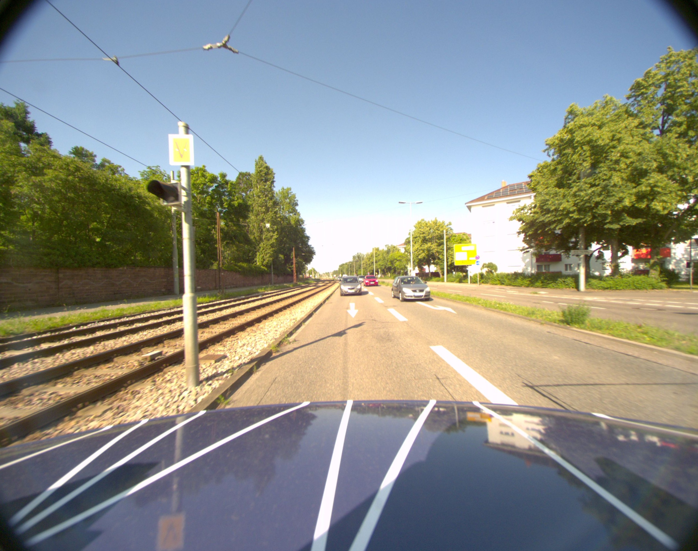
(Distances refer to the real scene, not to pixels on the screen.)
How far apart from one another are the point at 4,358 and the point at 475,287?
30690 millimetres

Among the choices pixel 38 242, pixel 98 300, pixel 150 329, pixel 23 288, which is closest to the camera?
pixel 150 329

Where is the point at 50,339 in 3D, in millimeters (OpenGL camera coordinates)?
(-8793, -1787, -7184)

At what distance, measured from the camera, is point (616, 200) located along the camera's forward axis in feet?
46.5

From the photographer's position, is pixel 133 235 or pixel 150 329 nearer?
pixel 150 329

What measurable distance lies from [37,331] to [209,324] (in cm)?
457

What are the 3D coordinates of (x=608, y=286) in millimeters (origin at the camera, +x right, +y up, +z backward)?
(18818, -583, -17868)

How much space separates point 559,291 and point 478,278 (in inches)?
368

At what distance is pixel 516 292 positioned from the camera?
20.7 metres

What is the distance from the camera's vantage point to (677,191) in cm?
1418

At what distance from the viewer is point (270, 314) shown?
11.2 m

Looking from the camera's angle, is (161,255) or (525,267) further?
(525,267)

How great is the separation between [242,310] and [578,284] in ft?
82.0

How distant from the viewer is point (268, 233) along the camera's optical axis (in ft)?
139

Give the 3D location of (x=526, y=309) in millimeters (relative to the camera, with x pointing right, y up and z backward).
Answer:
(7655, -1374, -10655)

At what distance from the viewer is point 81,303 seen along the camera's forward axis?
44.9 feet

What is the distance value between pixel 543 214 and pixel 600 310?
1234 cm

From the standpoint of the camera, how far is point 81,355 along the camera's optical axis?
558 centimetres

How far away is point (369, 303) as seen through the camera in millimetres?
14699

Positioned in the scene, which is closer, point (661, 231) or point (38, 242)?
point (38, 242)

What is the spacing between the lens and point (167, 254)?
2035cm

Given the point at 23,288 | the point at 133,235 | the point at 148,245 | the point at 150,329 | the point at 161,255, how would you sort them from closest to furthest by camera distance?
the point at 150,329
the point at 23,288
the point at 133,235
the point at 148,245
the point at 161,255

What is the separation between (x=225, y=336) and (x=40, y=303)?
1230 centimetres
